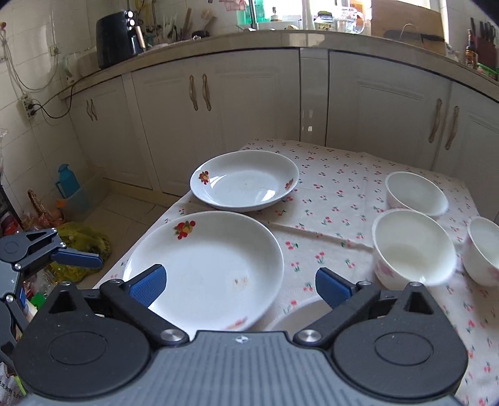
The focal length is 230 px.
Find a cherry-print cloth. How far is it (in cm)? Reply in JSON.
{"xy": [321, 224], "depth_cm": 32.0}
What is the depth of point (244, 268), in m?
0.275
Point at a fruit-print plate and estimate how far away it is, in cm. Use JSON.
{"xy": [241, 181], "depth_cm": 42.1}
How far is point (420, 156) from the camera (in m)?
0.556
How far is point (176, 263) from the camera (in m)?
0.287
